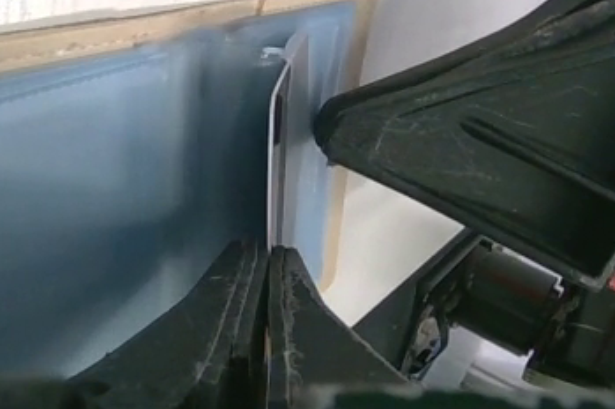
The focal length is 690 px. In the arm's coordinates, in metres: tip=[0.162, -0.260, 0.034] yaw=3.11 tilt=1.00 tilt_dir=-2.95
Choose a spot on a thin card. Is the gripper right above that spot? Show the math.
Thin card: pixel (279, 145)
Spot straight below the gripper: (180, 208)
Gap right in the image ≈ 0.026 m
Gap up in the image ≈ 0.006 m
Image right, in the arm's axes = (cos(yaw), sin(yaw)) = (cos(3.11), sin(3.11)) = (-1.000, 0.032)
Image up, in the arm's axes = (-sin(yaw), cos(yaw)) = (-0.032, -1.000)
Move = gap right * image right + gap up * image up = 0.026 * (-1.000, 0.032) + 0.006 * (-0.032, -1.000) = (-0.026, -0.005) m
Target = tip + move = (0.162, -0.260) + (-0.026, -0.005) = (0.136, -0.265) m
Length of the move = sqrt((-0.026)^2 + (-0.005)^2) = 0.026 m
Lined up (within 0.02 m)? 0.026 >= 0.02, so no
